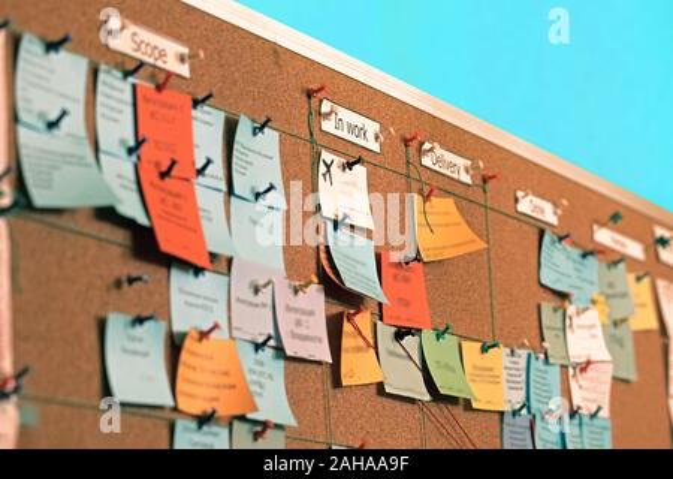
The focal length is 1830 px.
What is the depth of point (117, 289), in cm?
144.7
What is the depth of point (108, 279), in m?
1.443
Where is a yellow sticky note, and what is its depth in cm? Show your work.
Position in the image: (443, 229)
Edges: (416, 195), (465, 253)
Apparent span = √((465 - 416)² + (253 - 195)²) = 76 px
Physical span ≈ 7.5 cm
Depth = focal length × physical span / apparent span = 1830 × 7.5 / 76 = 180.6 cm
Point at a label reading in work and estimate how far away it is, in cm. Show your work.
Position in the image: (350, 126)
Edges: (320, 110), (380, 142)
Apparent span = √((380 - 320)² + (142 - 110)²) = 68 px
Physical span ≈ 6.4 cm
Depth = focal length × physical span / apparent span = 1830 × 6.4 / 68 = 172.2 cm
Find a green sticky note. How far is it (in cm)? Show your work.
Position in the image: (446, 364)
Edges: (429, 331), (461, 397)
Apparent span = √((461 - 429)² + (397 - 331)²) = 73 px
Physical span ≈ 7.0 cm
Depth = focal length × physical span / apparent span = 1830 × 7.0 / 73 = 175.5 cm
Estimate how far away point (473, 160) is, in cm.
188.7
